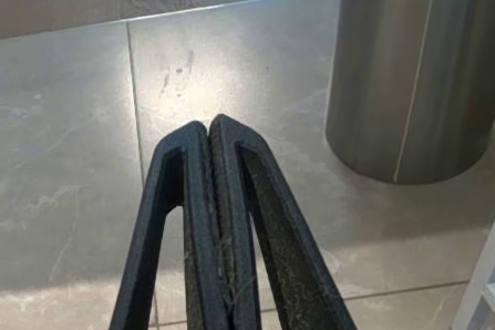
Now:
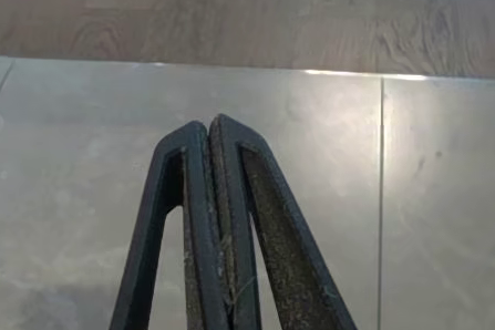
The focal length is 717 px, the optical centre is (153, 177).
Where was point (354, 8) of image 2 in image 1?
out of view
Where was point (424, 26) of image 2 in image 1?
out of view
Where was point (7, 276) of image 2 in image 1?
out of view
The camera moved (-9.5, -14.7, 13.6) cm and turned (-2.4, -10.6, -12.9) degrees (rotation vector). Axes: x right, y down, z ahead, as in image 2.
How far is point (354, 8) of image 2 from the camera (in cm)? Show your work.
Match in image 1: out of view, so can't triangulate
Estimated depth ≈ 118.0 cm
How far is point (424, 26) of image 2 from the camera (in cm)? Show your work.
Match in image 1: out of view, so can't triangulate
Estimated depth ≈ 113.4 cm
